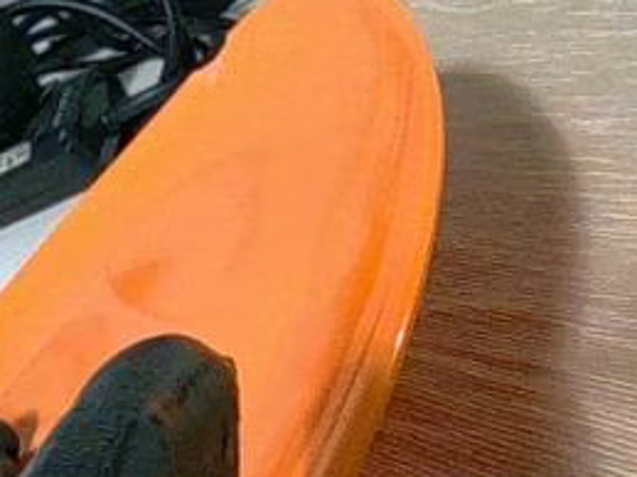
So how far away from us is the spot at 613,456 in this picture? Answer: Approx. 16.2 centimetres.
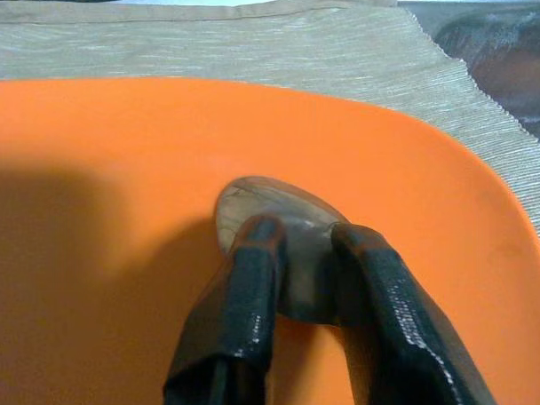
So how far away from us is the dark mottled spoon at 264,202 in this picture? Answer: Approx. 11.8 centimetres.
